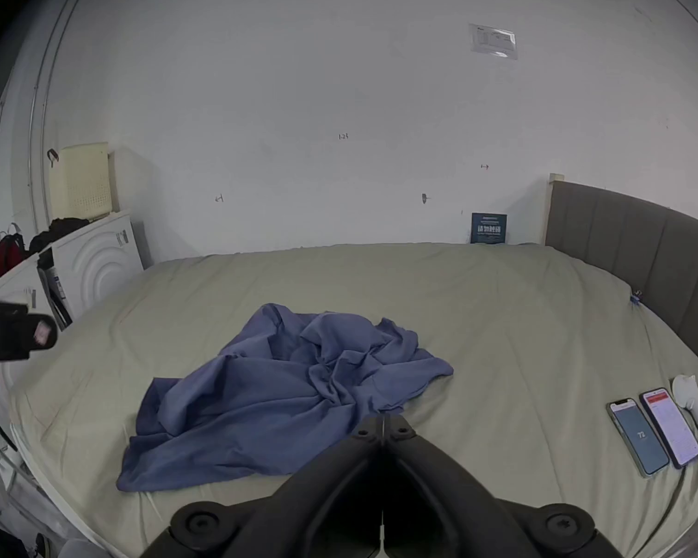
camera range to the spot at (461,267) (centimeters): 74.4
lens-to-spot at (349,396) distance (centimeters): 32.6
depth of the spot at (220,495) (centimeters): 21.5
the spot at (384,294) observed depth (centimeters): 63.4
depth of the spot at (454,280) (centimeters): 66.7
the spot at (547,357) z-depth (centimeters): 35.5
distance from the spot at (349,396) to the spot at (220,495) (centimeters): 21.5
